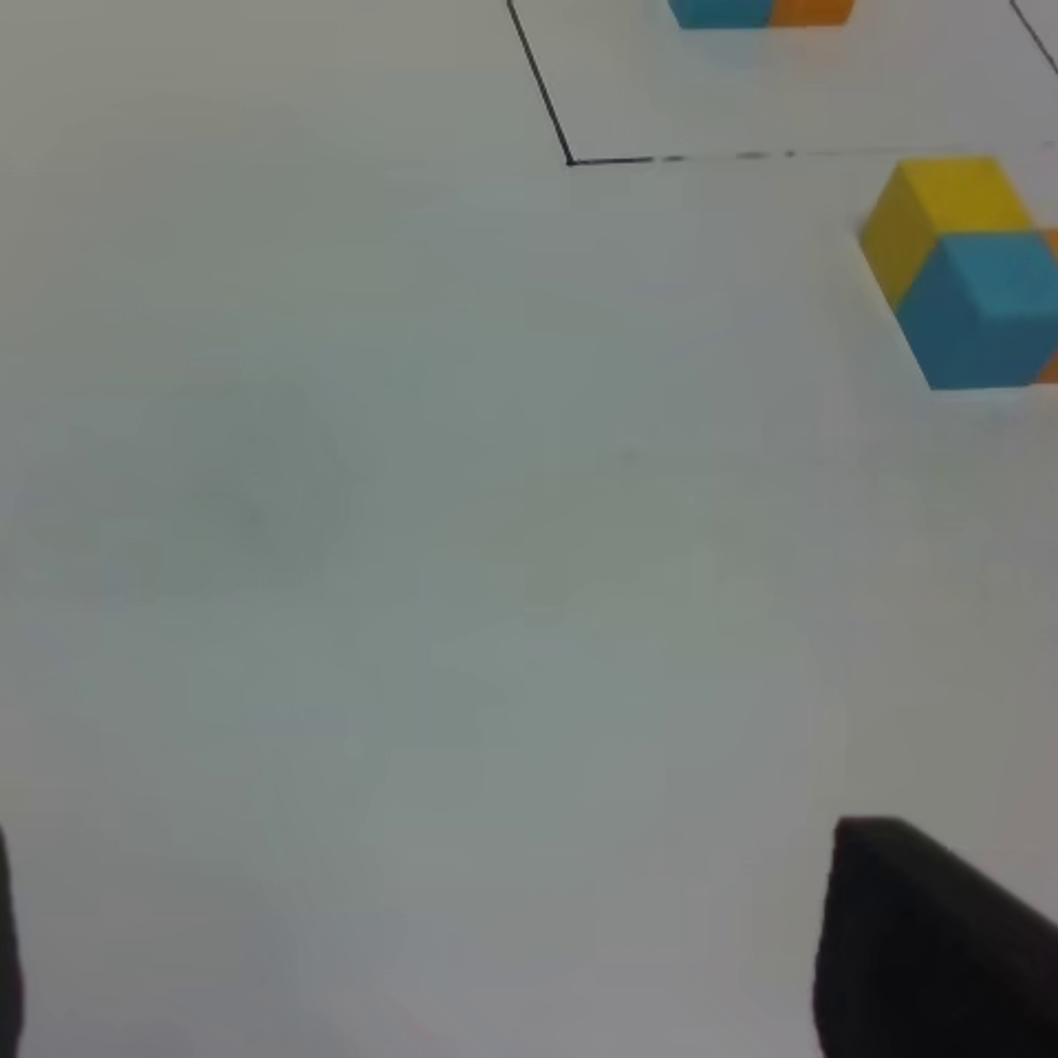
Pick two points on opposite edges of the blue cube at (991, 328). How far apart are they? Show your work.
True span ~ 5.3 cm
Edges: (987, 235), (994, 387)
Span in the image = sqrt((994 - 987)**2 + (387 - 235)**2) = 152 px
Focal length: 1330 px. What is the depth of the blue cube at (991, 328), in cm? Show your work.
Distance from the camera = focal length * true span / span in the image = 1330 * 5.3 / 152 = 46.4 cm
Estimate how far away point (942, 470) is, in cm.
45.7
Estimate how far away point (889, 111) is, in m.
0.573
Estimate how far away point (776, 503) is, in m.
0.439
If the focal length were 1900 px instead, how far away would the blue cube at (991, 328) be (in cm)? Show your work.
Distance from the camera = focal length * true span / span in the image = 1900 * 5.3 / 152 = 66.2 cm
